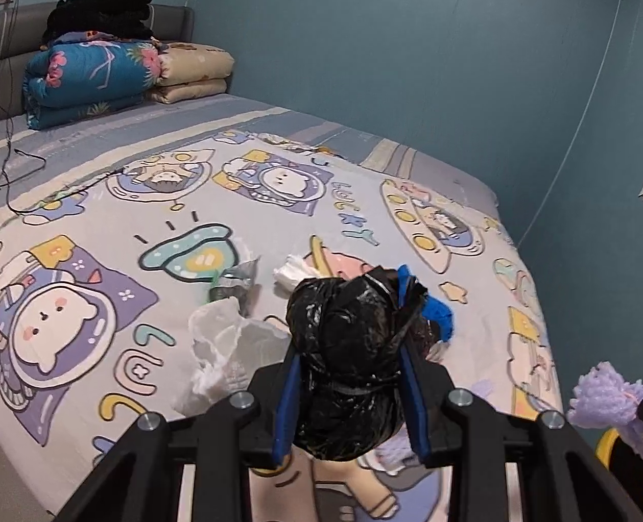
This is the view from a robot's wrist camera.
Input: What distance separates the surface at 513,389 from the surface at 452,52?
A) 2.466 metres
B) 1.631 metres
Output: B
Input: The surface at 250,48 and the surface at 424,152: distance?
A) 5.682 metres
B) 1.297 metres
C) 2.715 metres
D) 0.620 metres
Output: B
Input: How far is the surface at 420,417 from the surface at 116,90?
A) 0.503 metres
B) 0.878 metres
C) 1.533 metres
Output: C
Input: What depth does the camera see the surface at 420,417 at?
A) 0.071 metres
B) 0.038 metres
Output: A
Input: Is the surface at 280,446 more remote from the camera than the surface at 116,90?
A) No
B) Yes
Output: A
